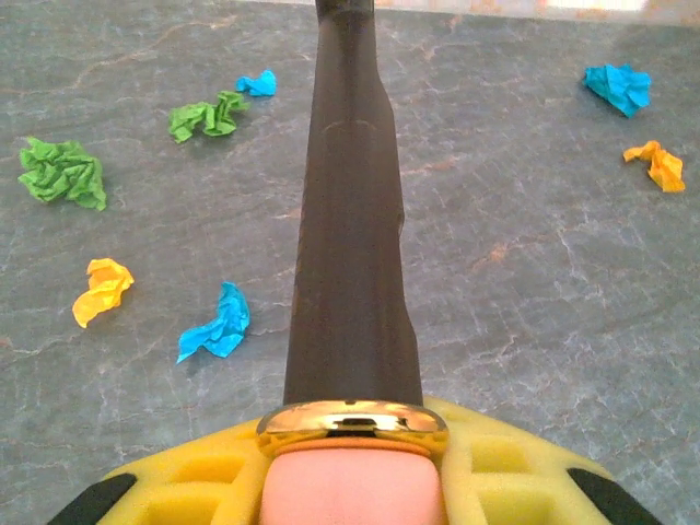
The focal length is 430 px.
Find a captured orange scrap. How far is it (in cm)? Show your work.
Pixel: (111, 278)
Opposite edges: (79, 324), (117, 264)
Apparent size = √((117 − 79)² + (324 − 264)²) = 71 px
Real size ≈ 4.8 cm
Distance = focal length × real size ÷ apparent size = 430 × 4.8 ÷ 71 = 29.1 cm
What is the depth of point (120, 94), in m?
0.422
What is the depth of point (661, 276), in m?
0.352
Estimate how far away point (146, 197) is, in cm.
36.2
